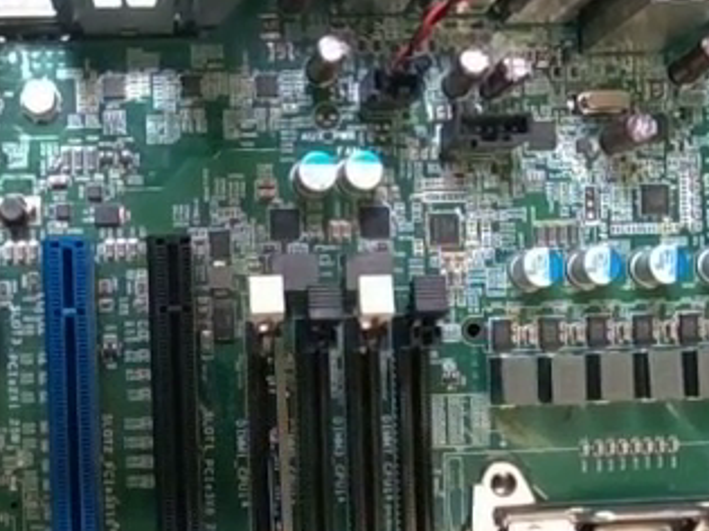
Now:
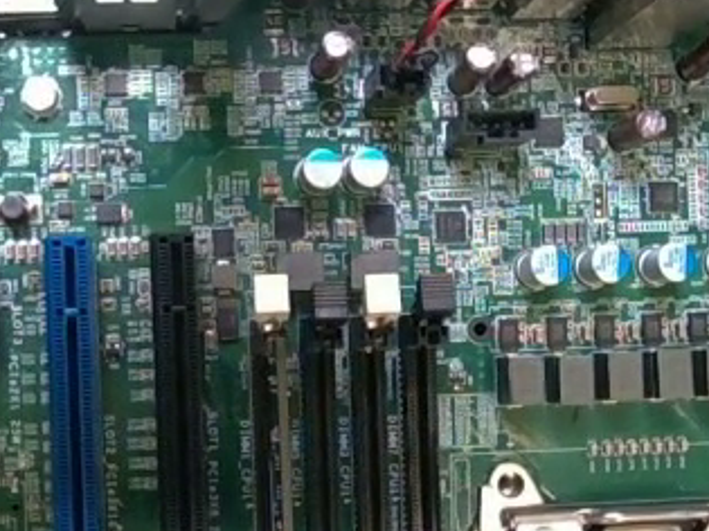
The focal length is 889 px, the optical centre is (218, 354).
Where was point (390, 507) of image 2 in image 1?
[384, 505]
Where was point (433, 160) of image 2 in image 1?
[427, 163]
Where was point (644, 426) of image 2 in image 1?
[636, 426]
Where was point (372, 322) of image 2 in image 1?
[366, 323]
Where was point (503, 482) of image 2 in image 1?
[495, 481]
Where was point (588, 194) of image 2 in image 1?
[580, 197]
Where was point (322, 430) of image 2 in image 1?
[317, 430]
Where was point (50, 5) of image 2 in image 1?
[49, 10]
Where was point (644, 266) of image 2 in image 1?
[636, 268]
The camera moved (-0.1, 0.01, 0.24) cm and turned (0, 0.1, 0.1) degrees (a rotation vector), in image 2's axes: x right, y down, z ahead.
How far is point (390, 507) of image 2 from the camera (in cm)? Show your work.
Match in image 1: (384, 505)
Lens distortion: small
Without the rotation = (384, 505) rotated by (0, -0.1, -0.1) degrees = (383, 505)
Parallax in x = 383 − 390 = -7 px, too small to triangulate
Estimated depth ≈ 18.0 cm
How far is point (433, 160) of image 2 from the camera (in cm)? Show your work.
Match in image 1: (427, 163)
Lens distortion: small
Without the rotation = (427, 163) rotated by (0, -0.1, -0.1) degrees = (425, 163)
Parallax in x = 425 − 433 = -8 px, too small to triangulate
Estimated depth ≈ 18.4 cm
